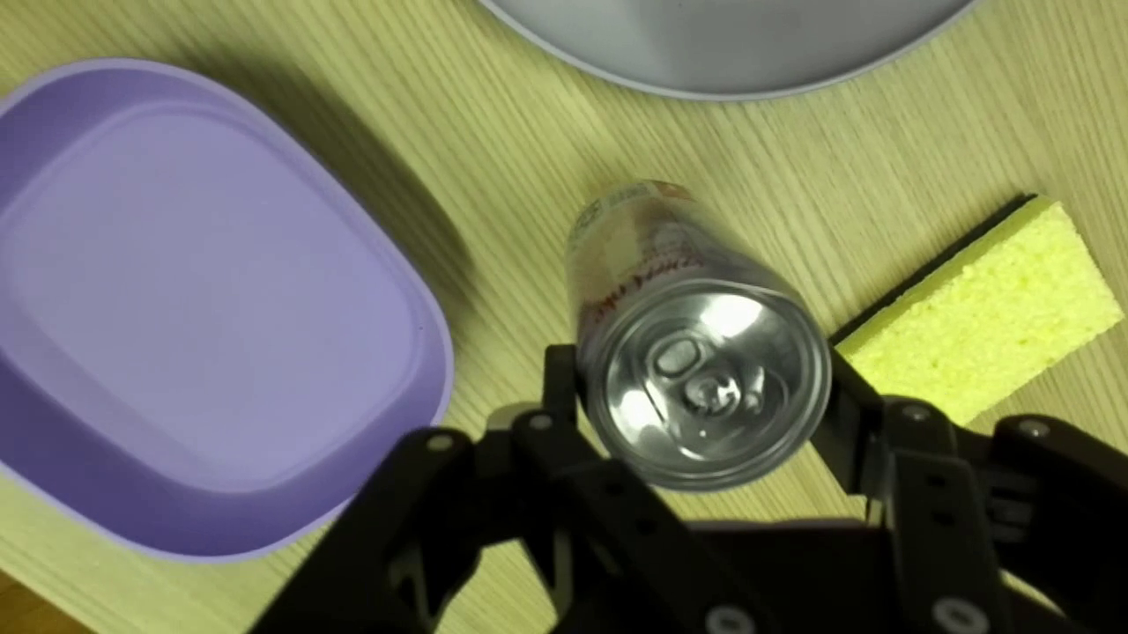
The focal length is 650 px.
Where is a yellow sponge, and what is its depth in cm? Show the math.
Location: (978, 318)
Edges: (935, 257), (1024, 384)
Span in the image = sqrt((1024 - 935)**2 + (384 - 257)**2) = 155 px
True span ~ 7.0 cm
Distance = focal length * true span / span in the image = 650 * 7.0 / 155 = 29.4 cm
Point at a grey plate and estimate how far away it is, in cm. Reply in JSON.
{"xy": [731, 44], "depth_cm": 23.4}
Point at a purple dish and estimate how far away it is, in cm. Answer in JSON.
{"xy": [204, 291], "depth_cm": 26.1}
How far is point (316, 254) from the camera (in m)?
0.26
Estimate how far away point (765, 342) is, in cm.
13.8
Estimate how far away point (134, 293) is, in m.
0.26
